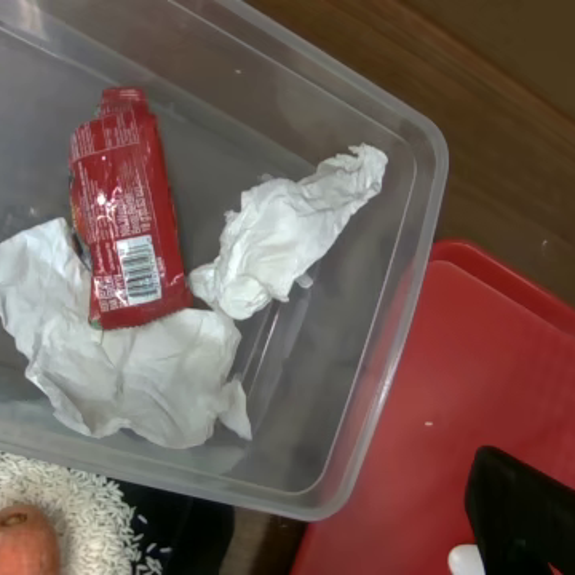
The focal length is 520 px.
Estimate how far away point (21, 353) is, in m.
0.261
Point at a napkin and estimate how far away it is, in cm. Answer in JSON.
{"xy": [139, 368], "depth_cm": 26.3}
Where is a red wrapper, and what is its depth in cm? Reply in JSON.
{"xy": [125, 208], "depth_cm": 24.9}
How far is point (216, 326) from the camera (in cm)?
27.5
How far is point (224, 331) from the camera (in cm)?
27.7
